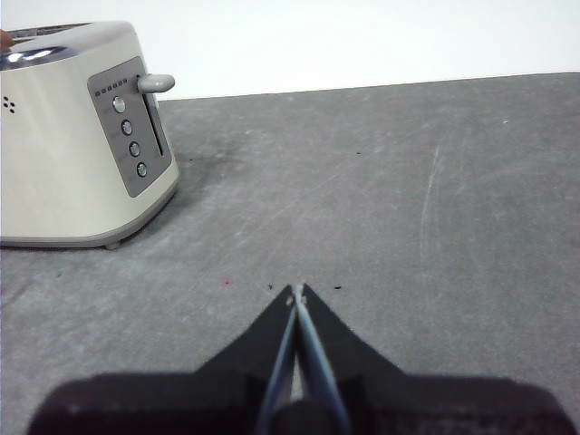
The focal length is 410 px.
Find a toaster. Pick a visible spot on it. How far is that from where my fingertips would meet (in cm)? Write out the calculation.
Where the fingertips would meet: at (300, 314), depth: about 12.3 cm
Toaster: at (77, 136), depth: about 32.6 cm
Ahead = object depth - fingertip depth = 32.6 - 12.3 = 20.3 cm
Right of the fingertips: about -17.5 cm
Down from the fingertips: about -9.3 cm
Straight-line distance = sqrt(ahead^2 + right^2 + down^2) = sqrt(20.3^2 + (-17.5)^2 + (-9.3)^2) = 28.4 cm
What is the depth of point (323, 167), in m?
0.489
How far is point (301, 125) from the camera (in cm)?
61.6
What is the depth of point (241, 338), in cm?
9.3
